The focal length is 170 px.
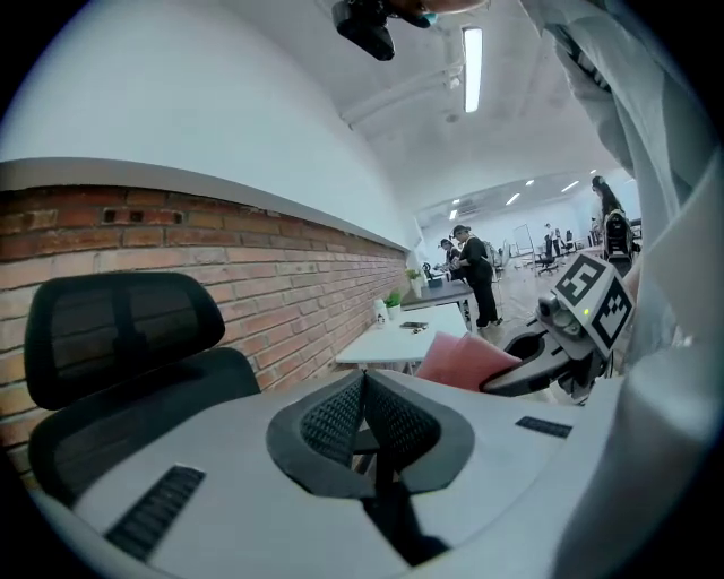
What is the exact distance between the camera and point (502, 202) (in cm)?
370.5

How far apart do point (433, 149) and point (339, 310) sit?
12.701 feet

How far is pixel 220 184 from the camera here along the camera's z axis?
1.196 ft

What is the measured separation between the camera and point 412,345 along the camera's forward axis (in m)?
0.751

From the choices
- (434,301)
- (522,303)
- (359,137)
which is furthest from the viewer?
(522,303)

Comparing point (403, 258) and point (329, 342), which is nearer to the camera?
point (329, 342)

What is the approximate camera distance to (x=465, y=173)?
9.142ft

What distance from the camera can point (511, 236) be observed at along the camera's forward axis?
4.021 m

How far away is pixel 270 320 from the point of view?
0.574 meters

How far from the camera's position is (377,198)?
1826mm

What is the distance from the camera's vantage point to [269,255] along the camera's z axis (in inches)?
24.89

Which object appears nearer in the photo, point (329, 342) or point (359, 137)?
point (329, 342)

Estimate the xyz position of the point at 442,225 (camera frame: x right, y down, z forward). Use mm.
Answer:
(2288, -1804, 4499)

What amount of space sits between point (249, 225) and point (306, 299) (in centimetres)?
39.5

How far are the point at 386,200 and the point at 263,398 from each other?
8.634 feet

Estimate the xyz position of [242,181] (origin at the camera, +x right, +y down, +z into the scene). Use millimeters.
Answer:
(-373, -328, 406)

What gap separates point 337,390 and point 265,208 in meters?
0.746

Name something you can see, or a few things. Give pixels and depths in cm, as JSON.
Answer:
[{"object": "cloth", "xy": [464, 361], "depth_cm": 16.4}]
